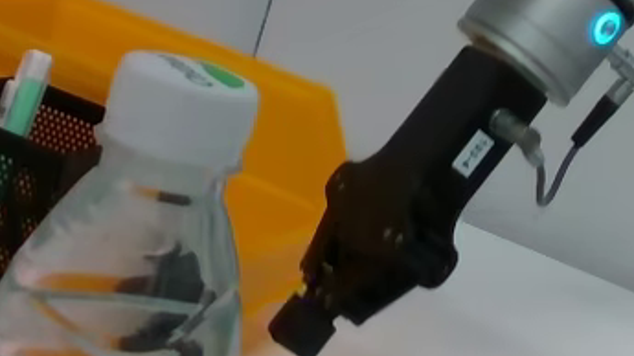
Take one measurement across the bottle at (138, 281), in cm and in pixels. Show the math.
Real size ≈ 4.9 cm
Endpoints: (16, 258), (238, 300)
Apparent size = sqrt((238 - 16)^2 + (300 - 258)^2) = 226 px
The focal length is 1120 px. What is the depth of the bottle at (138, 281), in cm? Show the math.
Distance from the camera = focal length * real size / apparent size = 1120 * 4.9 / 226 = 24.3 cm
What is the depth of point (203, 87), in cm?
23.8
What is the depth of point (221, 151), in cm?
24.1
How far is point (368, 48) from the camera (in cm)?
92.3
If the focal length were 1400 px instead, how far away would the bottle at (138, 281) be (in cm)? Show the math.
Distance from the camera = focal length * real size / apparent size = 1400 * 4.9 / 226 = 30.4 cm
